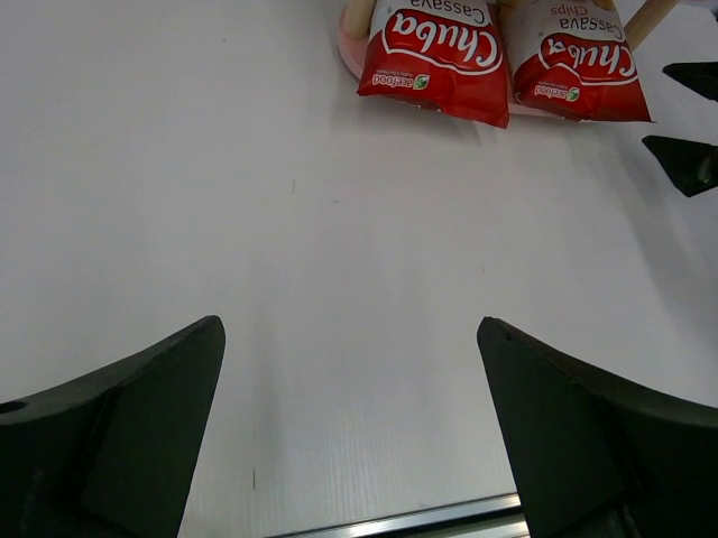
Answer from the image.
additional distance the surface at <589, 29> beyond the surface at <443, 429> (mm) = 103
the surface at <231, 172> distance from lens (mm) = 444
greater camera distance (the surface at <695, 39>, the surface at <419, 515>) = surface at <695, 39>
farther from camera (the surface at <121, 387> vs the surface at <691, 355>) = surface at <691, 355>
the surface at <443, 429> to the surface at <231, 172> dist (mm) = 324
Euclidean the surface at <695, 39>–the surface at <121, 387> (mm) = 975
Euclidean the surface at <691, 355>–the surface at <419, 515> (mm) = 361
